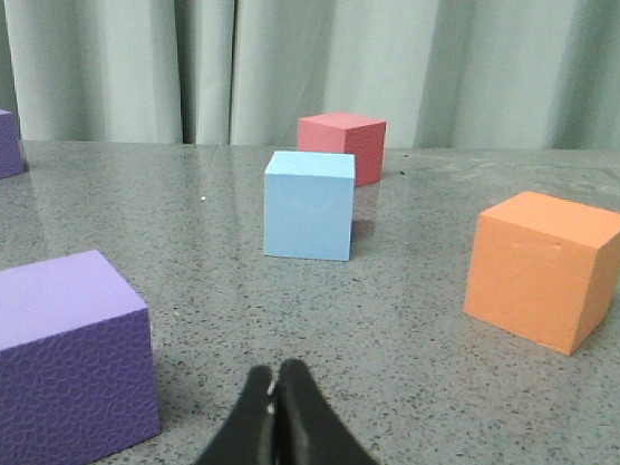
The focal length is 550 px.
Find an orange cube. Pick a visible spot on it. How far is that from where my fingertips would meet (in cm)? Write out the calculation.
Where the fingertips would meet: at (288, 405), depth ≈ 11.7 cm
Orange cube: at (548, 269), depth ≈ 27.7 cm
Forward = object depth - fingertip depth = 27.7 - 11.7 = 16.0 cm
Right of the fingertips ≈ 13.4 cm
Down from the fingertips ≈ -2.5 cm
Total distance = sqrt(forward^2 + right^2 + down^2) = sqrt(16.0^2 + 13.4^2 + (-2.5)^2) = 21.0 cm
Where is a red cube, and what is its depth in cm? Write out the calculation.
Pixel: (341, 144)
Edge pixels: (297, 142), (383, 154)
Size in pixels = sqrt((383 - 297)^2 + (154 - 142)^2) = 87 px
Actual size ≈ 8.6 cm
Distance = focal length * actual size / size in pixels = 550 * 8.6 / 87 = 54.4 cm
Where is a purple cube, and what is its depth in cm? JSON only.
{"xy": [50, 364], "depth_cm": 18.8}
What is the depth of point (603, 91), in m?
0.694
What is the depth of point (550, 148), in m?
0.695
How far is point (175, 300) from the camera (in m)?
0.328
